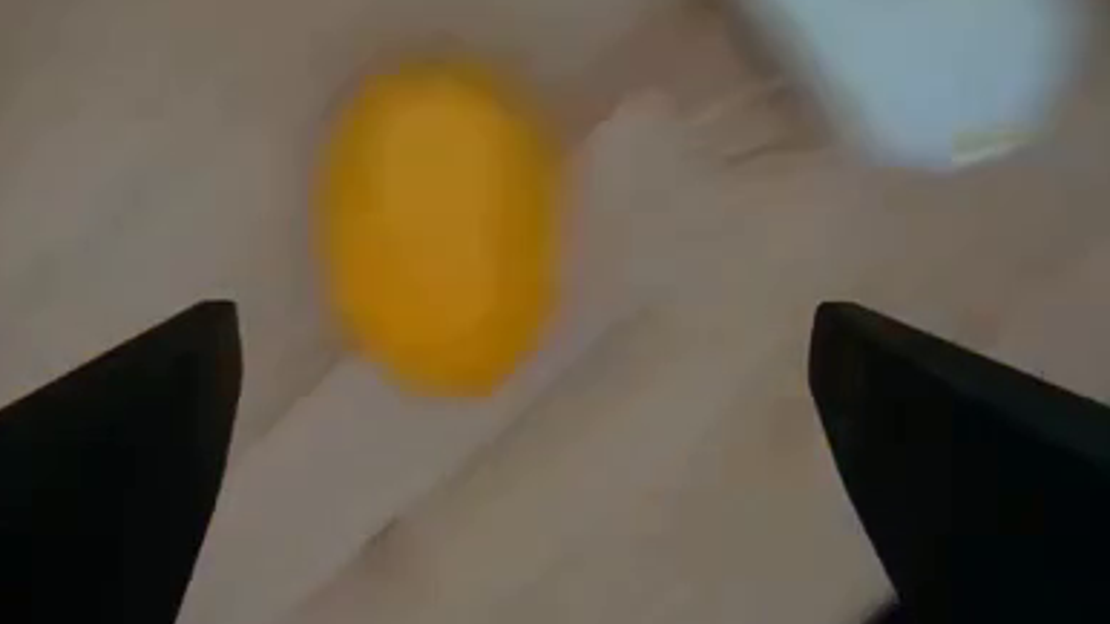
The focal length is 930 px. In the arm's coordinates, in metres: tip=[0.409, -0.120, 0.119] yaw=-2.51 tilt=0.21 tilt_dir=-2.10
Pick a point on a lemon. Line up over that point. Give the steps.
Lemon: at (438, 222)
Where the gripper would land: (424, 178)
Offset right in the image ≈ 0.003 m
Offset up in the image ≈ -0.008 m
Image right, in the arm's axes = (cos(yaw), sin(yaw)) = (cos(-2.51), sin(-2.51)) = (-0.807, -0.590)
Image up, in the arm's axes = (-sin(yaw), cos(yaw)) = (0.590, -0.807)
Move = offset right × image right + offset up × image up = 0.003 × (-0.807, -0.590) + (-0.008) × (0.590, -0.807) = (-0.007, 0.005) m
Target = tip + move = (0.409, -0.120) + (-0.007, 0.005) = (0.402, -0.115) m
Distance to move = √((-0.007)² + 0.005²) = 0.009 m
Lined up to begin with (within 0.02 m)? 0.009 < 0.02, so yes
